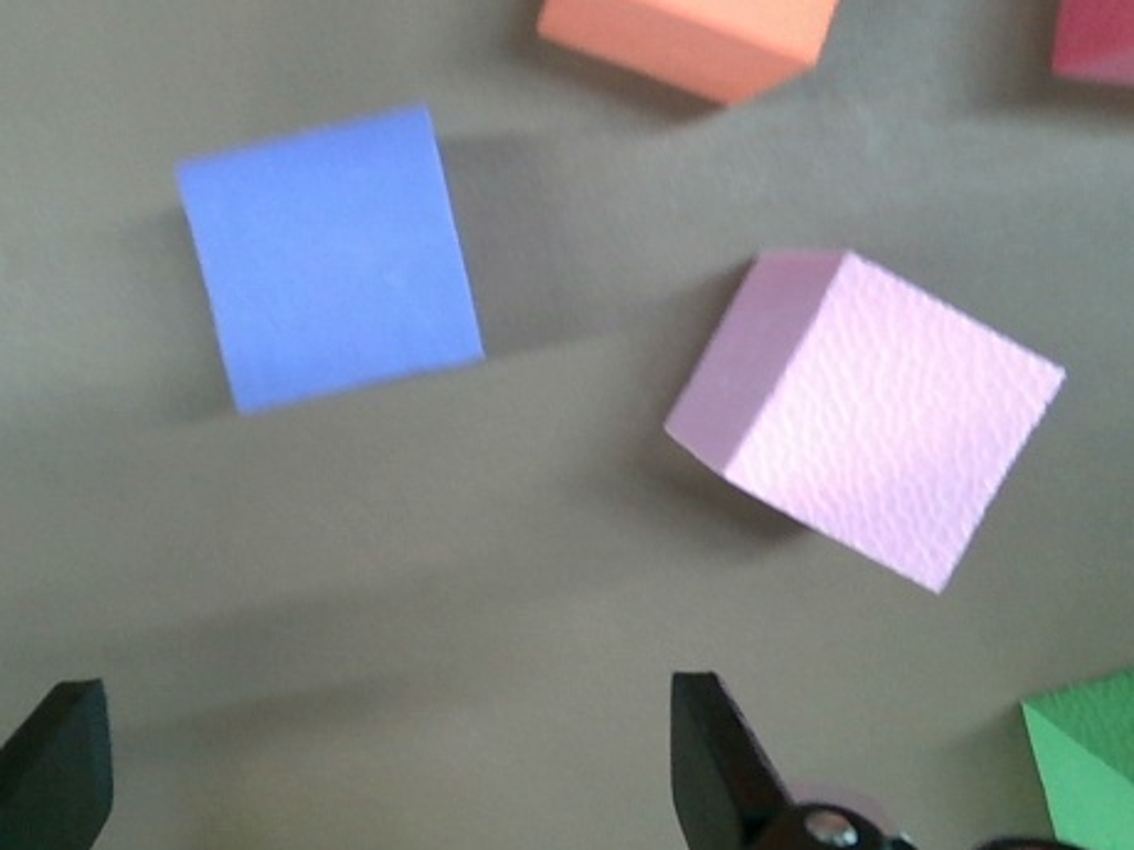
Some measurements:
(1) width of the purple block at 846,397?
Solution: 0.080 m
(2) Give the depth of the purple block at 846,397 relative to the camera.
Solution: 0.223 m
